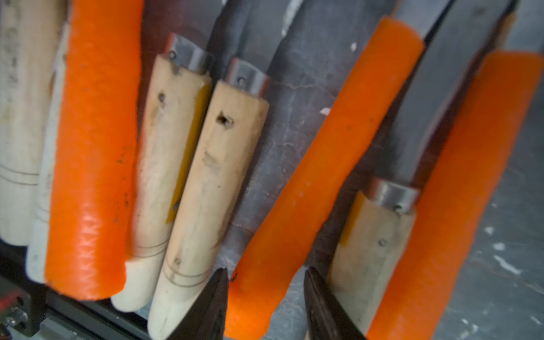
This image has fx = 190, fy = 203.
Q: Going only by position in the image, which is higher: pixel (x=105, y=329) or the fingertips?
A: the fingertips
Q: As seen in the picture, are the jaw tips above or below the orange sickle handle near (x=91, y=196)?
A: below
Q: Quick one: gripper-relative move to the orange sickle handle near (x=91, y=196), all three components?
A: 0.06 m to the left, 0.05 m up, 0.01 m back
